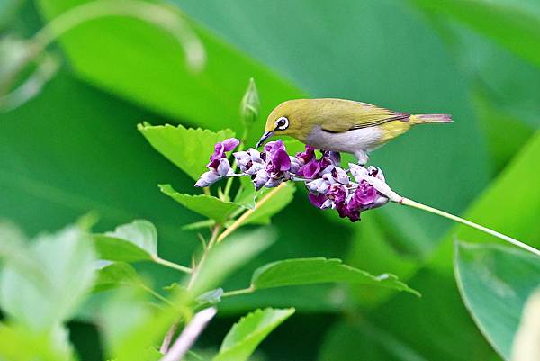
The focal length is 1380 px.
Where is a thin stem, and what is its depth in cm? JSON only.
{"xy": [190, 286], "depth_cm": 70.7}
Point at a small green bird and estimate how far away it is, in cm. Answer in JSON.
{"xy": [341, 125], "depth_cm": 88.0}
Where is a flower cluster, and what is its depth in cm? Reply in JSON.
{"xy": [303, 170], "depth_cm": 76.8}
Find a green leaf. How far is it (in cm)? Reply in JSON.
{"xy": [319, 275], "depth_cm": 76.2}
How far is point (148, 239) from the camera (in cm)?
79.7
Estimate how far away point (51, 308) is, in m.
0.48
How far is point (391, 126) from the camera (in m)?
0.90
